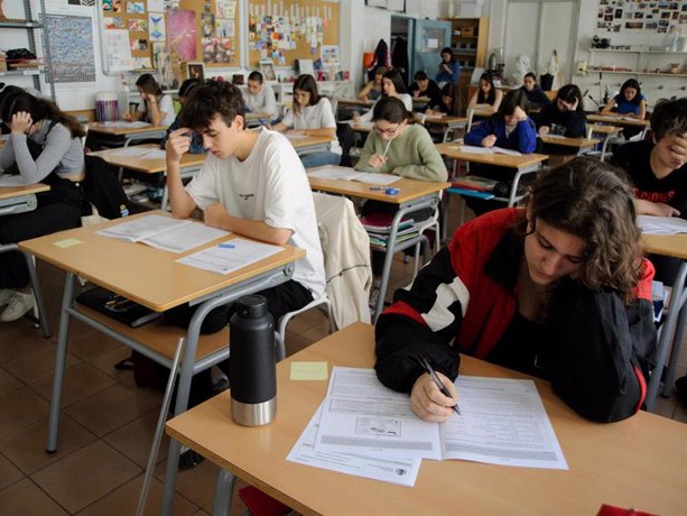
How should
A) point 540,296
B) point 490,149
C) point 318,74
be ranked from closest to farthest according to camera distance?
point 540,296 → point 490,149 → point 318,74

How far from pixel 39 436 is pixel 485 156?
300cm

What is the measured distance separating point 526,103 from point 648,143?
1.75 metres

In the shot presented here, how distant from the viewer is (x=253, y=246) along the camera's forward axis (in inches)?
77.3

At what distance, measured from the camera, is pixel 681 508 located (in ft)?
2.94

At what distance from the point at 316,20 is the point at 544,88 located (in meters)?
3.92

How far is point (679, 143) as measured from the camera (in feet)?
7.96

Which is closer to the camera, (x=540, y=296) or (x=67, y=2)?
(x=540, y=296)

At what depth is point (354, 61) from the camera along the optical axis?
29.8 ft

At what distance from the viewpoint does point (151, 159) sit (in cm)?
376

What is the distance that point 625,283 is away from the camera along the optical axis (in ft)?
3.80

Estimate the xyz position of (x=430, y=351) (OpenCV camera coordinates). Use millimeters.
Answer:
(174, 186, 1191)

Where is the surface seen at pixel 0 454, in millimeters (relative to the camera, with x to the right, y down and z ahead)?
(-1230, 705, 2134)

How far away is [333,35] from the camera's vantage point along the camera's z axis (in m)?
8.76

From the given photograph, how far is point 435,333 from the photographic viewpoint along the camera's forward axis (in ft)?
4.42

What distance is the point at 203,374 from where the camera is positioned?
2.13 m

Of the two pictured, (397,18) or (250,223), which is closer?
(250,223)

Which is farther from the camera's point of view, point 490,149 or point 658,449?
point 490,149

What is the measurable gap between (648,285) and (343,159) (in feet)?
13.1

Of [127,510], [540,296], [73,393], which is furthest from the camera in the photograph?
[73,393]

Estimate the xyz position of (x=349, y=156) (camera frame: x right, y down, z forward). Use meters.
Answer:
(0.05, -0.90, 5.32)

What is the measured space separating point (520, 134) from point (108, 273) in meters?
3.32

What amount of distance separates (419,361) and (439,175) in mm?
2247
